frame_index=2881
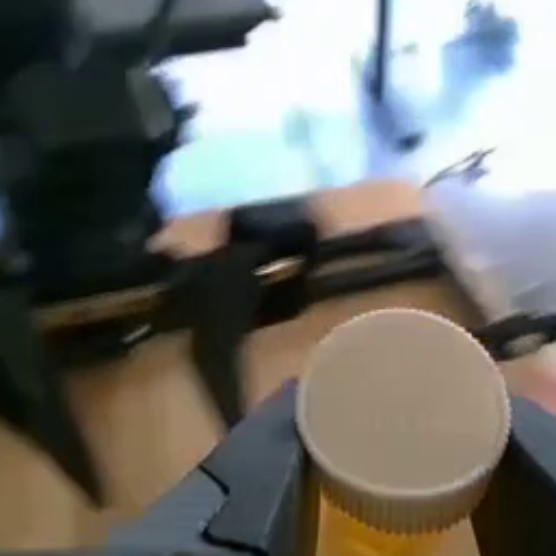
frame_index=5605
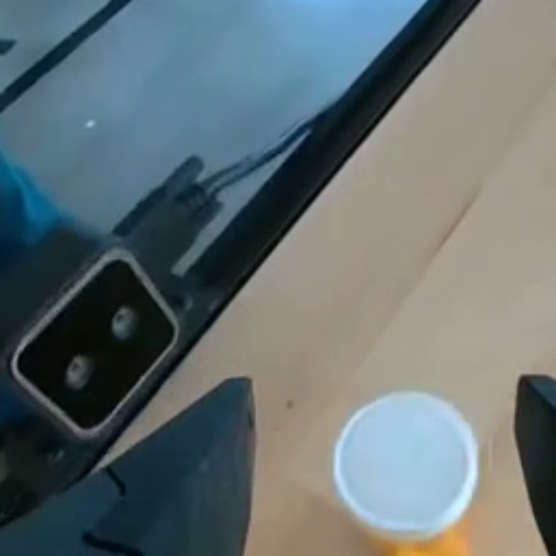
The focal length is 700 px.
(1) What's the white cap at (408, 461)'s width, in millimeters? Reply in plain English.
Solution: Just about 26 mm.
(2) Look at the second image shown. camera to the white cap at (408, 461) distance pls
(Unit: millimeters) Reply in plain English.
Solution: It's about 130 mm away.
